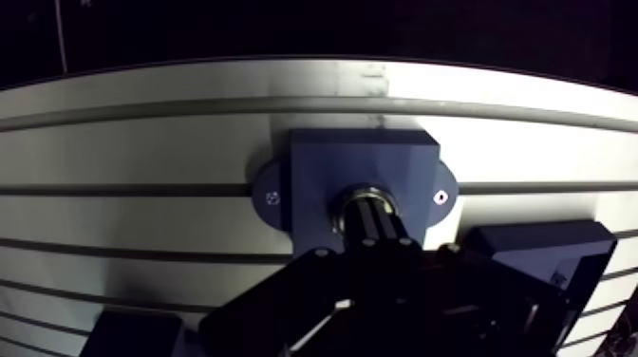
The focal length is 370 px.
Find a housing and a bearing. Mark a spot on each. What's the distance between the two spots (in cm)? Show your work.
Housing: pixel (323, 161), depth ≈ 17.5 cm
Bearing: pixel (364, 194), depth ≈ 17.8 cm
Difference in the image plane ≈ 2.6 cm
Depth difference = 17.8 - 17.5 = 0.3 cm
Distance = √(difference in the image plane² + depth difference²) = √(2.6² + 0.3²) = 2.6 cm
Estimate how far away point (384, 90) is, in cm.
18.4
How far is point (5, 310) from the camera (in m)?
0.27
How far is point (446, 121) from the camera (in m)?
0.19
